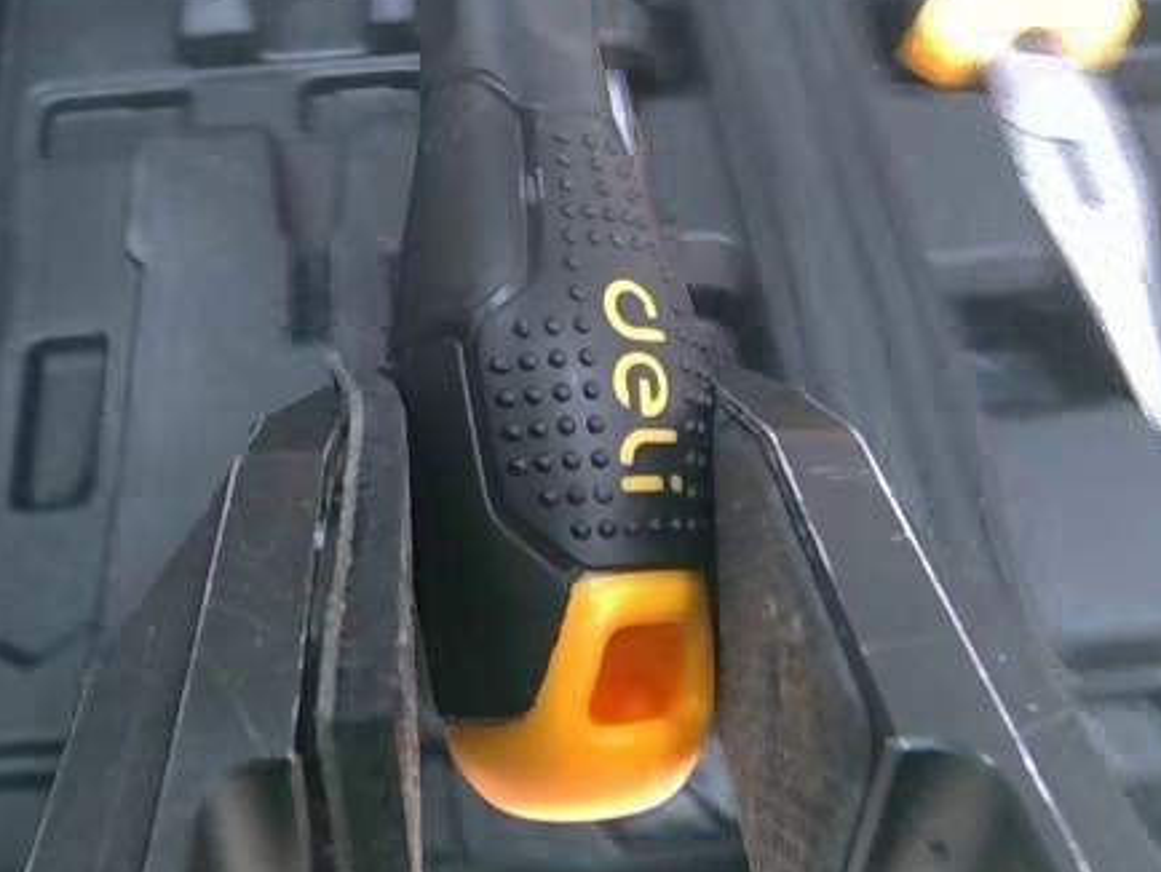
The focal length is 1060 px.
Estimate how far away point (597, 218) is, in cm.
9.1
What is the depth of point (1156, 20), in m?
0.184
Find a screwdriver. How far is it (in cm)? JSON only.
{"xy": [549, 362], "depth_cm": 8.2}
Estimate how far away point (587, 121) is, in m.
0.097
